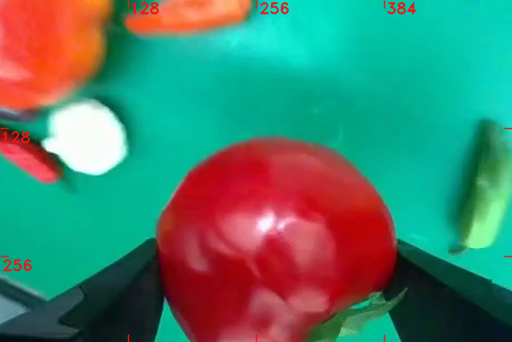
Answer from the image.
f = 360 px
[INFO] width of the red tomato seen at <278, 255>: 0.060 m
